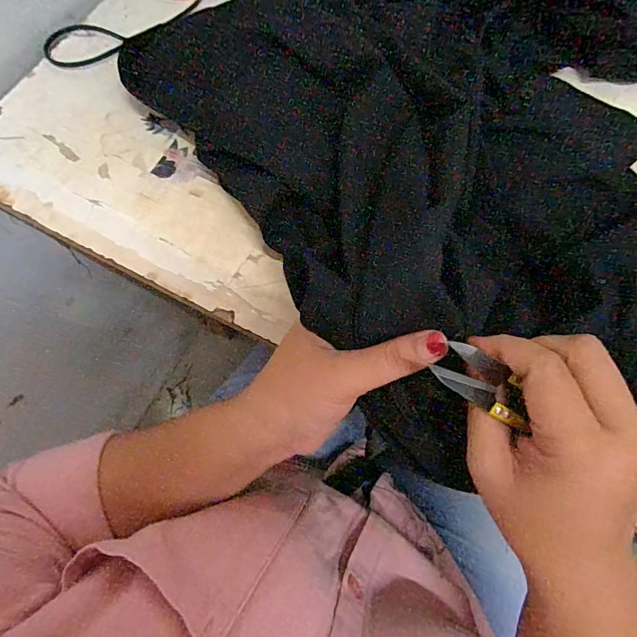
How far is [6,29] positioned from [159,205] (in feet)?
0.685

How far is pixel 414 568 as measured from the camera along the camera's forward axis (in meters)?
0.320

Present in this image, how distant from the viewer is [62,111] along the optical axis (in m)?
0.364

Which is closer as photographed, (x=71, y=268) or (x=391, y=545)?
(x=391, y=545)

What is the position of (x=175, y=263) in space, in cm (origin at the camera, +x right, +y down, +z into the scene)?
(-11.3, -4.4, 33.2)

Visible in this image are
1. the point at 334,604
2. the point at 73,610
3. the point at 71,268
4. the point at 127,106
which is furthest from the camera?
the point at 71,268

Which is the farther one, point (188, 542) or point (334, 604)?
point (334, 604)

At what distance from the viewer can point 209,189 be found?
35.2 cm

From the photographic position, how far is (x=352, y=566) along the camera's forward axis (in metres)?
0.290

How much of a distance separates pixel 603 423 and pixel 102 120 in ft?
1.381

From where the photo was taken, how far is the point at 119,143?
0.360 meters

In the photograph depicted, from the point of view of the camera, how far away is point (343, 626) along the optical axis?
24.2 centimetres

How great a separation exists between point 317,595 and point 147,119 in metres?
0.385

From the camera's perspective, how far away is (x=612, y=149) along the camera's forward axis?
14.28 inches

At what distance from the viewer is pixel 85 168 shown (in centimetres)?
35.2

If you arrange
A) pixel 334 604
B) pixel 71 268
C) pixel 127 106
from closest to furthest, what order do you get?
pixel 334 604 → pixel 127 106 → pixel 71 268

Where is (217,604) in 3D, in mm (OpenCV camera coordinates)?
(-46, 128, 199)

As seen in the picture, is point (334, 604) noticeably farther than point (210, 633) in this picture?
Yes

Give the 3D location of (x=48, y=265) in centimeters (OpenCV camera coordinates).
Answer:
(-33.8, -6.9, 52.3)

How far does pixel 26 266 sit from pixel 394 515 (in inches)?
19.38

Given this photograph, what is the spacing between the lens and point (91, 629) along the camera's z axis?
0.587 ft

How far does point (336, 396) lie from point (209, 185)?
0.737 ft

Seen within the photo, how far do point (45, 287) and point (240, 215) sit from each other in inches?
13.48
